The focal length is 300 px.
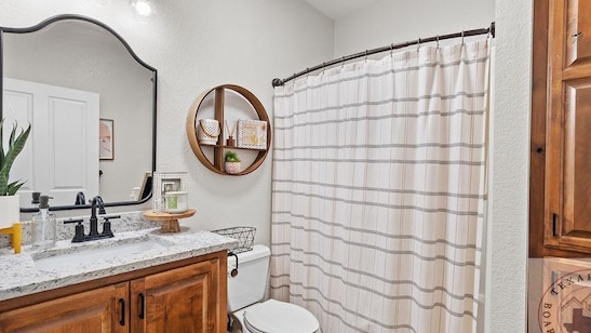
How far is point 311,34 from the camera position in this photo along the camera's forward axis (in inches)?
103

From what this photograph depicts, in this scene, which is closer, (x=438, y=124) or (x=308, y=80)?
(x=438, y=124)

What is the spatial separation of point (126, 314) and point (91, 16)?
4.58 ft

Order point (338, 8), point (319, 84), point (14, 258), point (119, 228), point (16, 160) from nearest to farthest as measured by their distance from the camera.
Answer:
1. point (14, 258)
2. point (16, 160)
3. point (119, 228)
4. point (319, 84)
5. point (338, 8)

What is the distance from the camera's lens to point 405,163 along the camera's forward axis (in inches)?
63.2

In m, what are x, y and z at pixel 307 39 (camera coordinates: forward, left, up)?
(2.57, -0.10, 1.07)

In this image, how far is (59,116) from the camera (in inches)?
57.6

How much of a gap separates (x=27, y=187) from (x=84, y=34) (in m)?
0.77

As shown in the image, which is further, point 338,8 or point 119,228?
point 338,8

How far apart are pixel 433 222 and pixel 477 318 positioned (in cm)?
49

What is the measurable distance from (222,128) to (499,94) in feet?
5.00

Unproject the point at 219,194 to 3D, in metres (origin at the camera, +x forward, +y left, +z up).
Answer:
(2.02, 0.50, -0.19)

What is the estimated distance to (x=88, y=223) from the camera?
1507 mm

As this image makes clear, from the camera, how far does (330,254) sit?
1.95 meters

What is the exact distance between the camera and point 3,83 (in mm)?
1332

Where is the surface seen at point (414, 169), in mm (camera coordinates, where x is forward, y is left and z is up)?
(1573, -634, -15)

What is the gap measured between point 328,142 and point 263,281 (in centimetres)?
101

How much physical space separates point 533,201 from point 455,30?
159cm

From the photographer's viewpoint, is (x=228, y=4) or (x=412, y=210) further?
(x=228, y=4)

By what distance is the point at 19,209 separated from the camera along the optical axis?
1.33m

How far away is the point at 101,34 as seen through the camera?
1.57 meters

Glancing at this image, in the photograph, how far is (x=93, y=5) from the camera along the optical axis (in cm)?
154

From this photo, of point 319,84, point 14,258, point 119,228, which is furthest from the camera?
point 319,84
